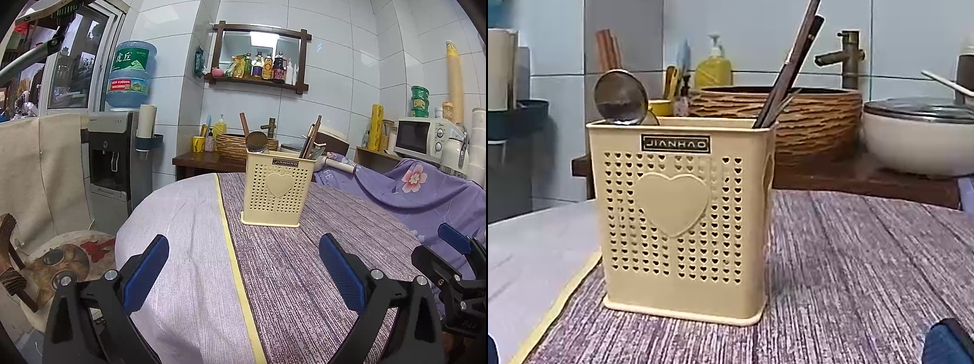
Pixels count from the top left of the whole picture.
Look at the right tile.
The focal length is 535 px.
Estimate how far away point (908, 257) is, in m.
0.552
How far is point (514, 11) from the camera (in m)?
1.214
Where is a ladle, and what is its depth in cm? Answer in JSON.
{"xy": [620, 96], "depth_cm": 42.6}
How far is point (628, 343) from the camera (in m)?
0.383
